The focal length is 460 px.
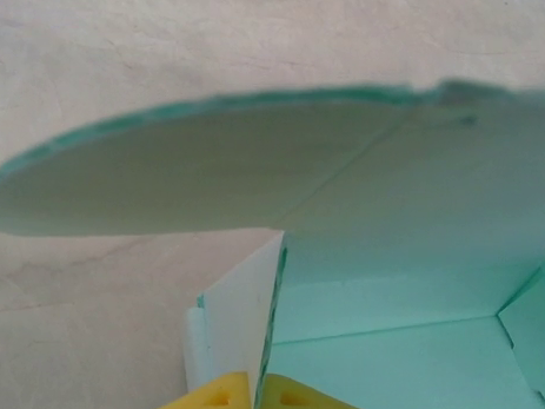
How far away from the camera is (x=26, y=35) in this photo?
0.782ft

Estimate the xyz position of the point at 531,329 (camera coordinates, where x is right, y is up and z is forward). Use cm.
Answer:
(11.6, -5.6, 20.9)

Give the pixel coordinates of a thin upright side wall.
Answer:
(240, 321)

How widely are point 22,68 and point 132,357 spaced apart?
0.15m

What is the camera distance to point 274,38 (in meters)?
0.28

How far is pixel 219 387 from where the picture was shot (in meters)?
0.08

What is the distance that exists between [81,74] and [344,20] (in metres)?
0.16

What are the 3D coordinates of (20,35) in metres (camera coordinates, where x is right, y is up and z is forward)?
(-0.131, 0.088, 0.237)

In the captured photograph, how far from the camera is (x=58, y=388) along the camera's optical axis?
0.545 ft

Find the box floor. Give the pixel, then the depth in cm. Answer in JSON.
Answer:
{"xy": [411, 374], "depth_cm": 19.9}

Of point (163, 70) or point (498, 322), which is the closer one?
point (498, 322)

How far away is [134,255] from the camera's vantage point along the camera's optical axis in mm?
197

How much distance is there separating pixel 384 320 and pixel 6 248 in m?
0.16

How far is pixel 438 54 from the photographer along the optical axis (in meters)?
0.30

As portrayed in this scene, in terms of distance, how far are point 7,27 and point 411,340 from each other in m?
0.25

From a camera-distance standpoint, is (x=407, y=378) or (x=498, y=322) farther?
(x=498, y=322)

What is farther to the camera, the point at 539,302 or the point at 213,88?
the point at 213,88

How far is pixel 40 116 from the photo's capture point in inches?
8.59

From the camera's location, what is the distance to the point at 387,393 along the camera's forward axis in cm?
19.4
